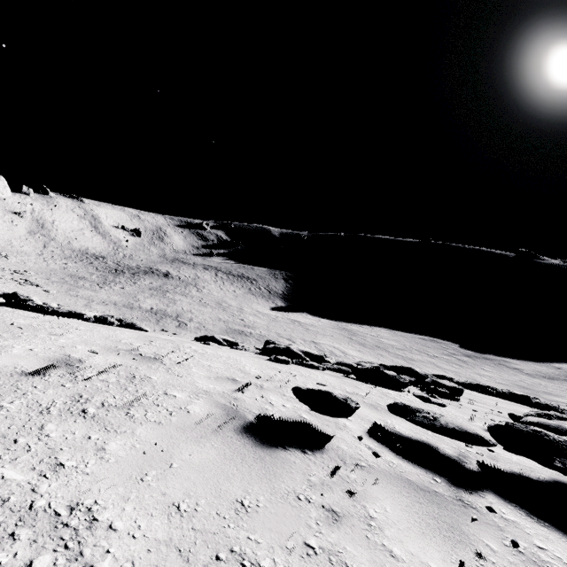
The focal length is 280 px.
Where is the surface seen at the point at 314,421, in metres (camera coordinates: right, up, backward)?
(0.36, -1.61, -3.31)

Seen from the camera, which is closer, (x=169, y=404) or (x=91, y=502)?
(x=91, y=502)

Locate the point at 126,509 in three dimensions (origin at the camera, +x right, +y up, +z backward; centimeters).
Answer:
(-85, -122, -153)

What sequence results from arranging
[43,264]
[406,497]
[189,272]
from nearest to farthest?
[406,497] → [43,264] → [189,272]

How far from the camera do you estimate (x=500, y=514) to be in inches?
91.9

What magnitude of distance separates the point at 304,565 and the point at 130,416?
183 centimetres

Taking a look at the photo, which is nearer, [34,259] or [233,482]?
[233,482]

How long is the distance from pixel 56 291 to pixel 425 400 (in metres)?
44.3

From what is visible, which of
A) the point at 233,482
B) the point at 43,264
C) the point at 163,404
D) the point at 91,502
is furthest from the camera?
the point at 43,264

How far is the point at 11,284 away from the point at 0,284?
5.69 ft

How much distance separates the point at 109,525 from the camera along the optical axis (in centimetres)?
141

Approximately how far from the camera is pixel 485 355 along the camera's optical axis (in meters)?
44.0

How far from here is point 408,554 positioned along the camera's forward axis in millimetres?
1662

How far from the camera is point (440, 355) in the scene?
40.5 m

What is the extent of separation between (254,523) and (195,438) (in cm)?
96

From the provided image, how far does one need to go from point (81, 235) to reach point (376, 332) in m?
79.1

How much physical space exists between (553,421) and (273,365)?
5121 mm

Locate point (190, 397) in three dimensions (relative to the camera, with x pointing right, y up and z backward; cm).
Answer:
(-105, -130, -323)

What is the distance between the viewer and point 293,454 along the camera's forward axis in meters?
2.46

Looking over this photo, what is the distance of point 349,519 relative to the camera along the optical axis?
5.99 feet

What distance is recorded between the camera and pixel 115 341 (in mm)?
4965

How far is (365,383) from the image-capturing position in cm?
673
